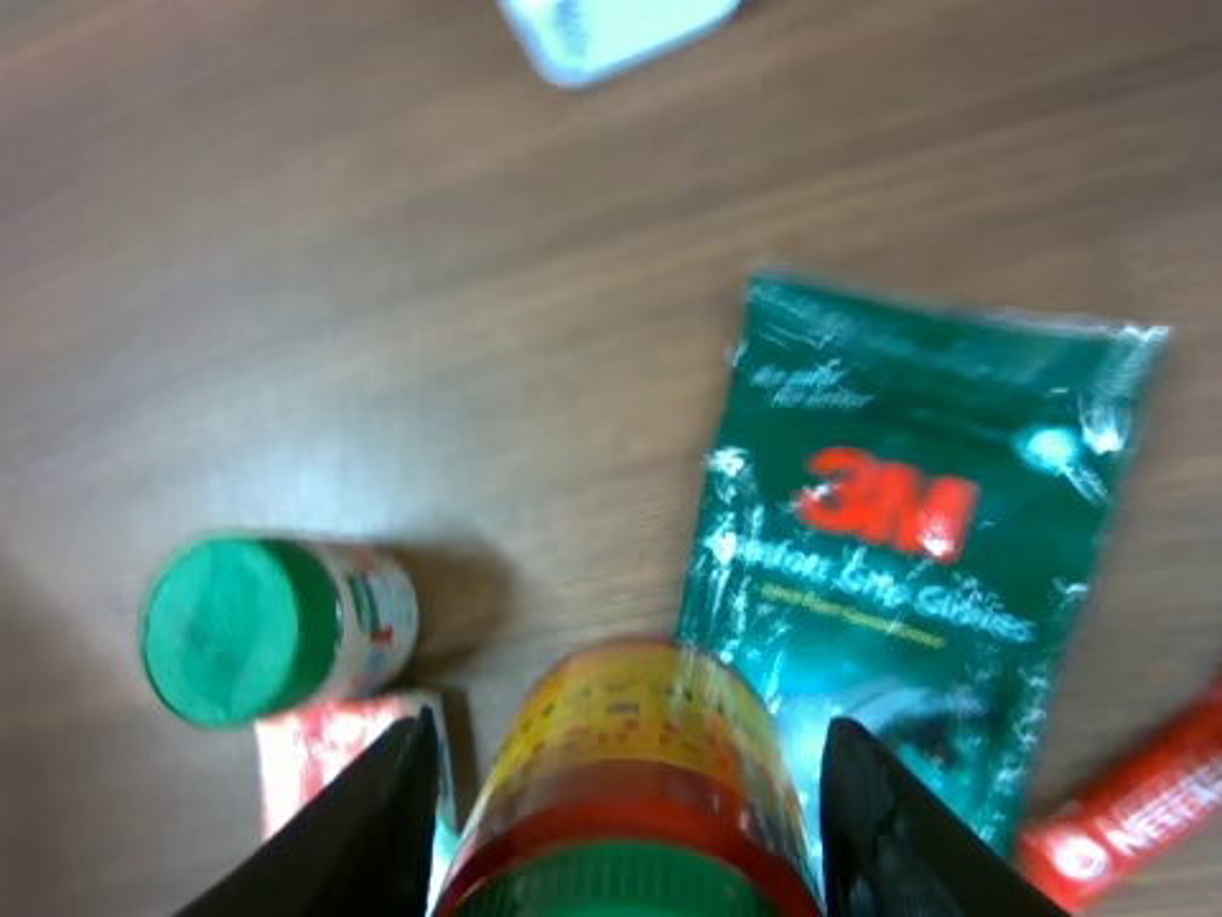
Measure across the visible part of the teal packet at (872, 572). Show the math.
Real size ≈ 13.3 cm
Edge pixels: (697, 530), (1073, 621)
Size in the image = sqrt((1073 - 697)^2 + (621 - 530)^2) = 387 px
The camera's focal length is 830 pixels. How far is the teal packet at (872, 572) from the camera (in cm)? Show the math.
Depth = focal length * real size / size in the image = 830 * 13.3 / 387 = 28.5 cm
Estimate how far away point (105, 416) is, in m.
0.41
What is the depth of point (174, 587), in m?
0.29
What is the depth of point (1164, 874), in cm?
27.4
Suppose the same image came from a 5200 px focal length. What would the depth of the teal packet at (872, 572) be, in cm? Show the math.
Depth = focal length * real size / size in the image = 5200 * 13.3 / 387 = 178.7 cm
